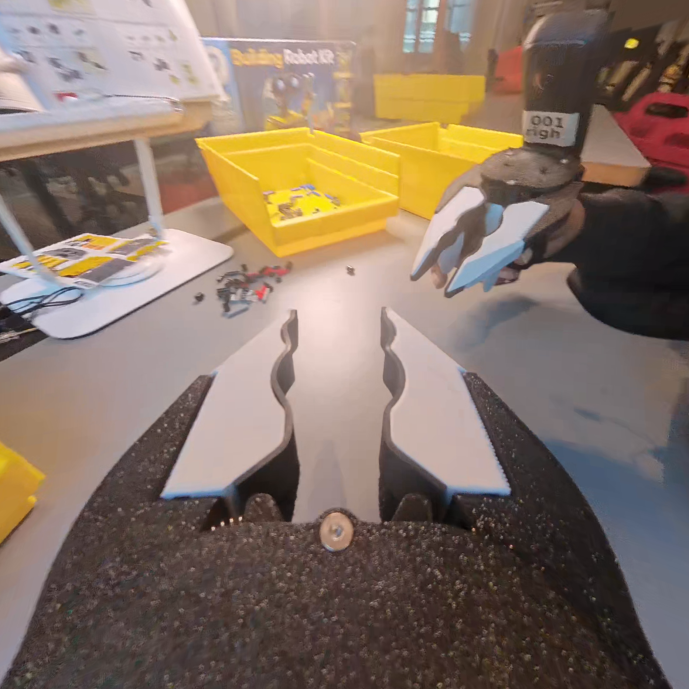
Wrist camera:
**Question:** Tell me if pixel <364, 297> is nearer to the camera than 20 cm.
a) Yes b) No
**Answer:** b) No

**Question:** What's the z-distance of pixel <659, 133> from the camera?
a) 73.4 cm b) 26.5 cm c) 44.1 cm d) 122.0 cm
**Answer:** a) 73.4 cm

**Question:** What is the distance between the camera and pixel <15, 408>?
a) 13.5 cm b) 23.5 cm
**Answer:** b) 23.5 cm

